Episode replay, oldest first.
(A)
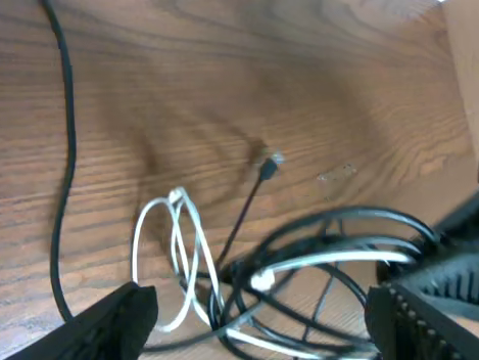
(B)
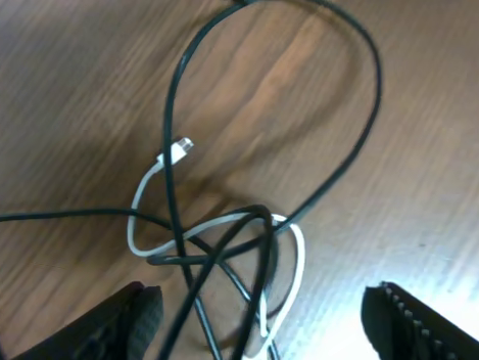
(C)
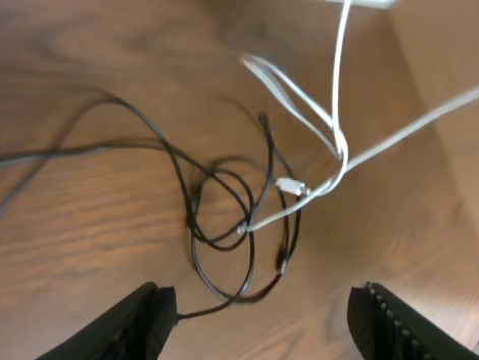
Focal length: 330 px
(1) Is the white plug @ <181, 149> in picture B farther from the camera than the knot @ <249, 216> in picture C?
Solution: no
